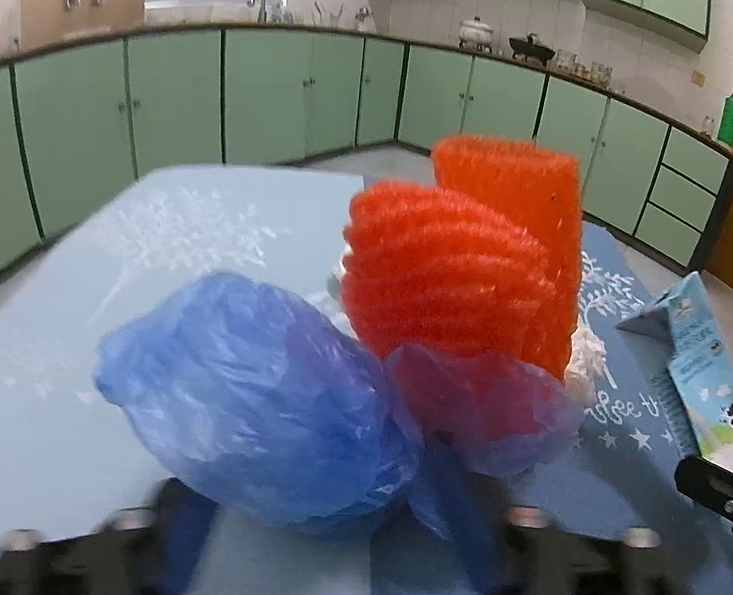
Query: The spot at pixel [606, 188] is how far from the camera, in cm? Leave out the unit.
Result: 186.7
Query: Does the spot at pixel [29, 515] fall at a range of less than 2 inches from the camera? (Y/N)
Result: N.
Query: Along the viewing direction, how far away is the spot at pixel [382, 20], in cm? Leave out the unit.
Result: 261.2
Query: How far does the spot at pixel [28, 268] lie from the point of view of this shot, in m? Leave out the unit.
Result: 1.080
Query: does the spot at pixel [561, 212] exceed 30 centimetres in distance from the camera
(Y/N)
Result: N.
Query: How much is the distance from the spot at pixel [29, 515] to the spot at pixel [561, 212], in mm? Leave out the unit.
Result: 234
